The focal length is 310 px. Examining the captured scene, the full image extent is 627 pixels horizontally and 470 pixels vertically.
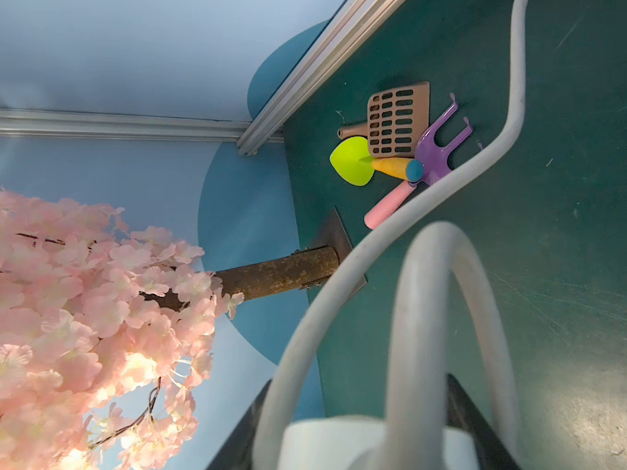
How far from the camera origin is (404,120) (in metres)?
0.374

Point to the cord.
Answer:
(418, 298)

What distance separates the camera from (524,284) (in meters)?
0.279

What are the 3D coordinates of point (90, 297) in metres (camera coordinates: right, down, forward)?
(-0.236, 0.062, 0.372)

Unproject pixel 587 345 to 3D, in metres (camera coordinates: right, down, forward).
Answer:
(0.236, 0.089, 0.238)

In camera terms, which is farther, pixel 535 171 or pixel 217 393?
pixel 217 393

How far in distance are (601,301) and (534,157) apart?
126 mm

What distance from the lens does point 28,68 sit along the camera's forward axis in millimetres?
460

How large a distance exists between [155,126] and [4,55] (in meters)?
0.219

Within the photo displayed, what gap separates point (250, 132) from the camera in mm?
649

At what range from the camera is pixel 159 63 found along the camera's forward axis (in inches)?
18.88

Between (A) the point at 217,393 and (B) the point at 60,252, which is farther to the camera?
(A) the point at 217,393

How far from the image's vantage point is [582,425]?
25.0 centimetres

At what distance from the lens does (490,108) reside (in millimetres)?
285

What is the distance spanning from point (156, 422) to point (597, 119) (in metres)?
0.590

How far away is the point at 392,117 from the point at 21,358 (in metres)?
0.425

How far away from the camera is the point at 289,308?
740 mm

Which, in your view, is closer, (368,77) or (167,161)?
(368,77)
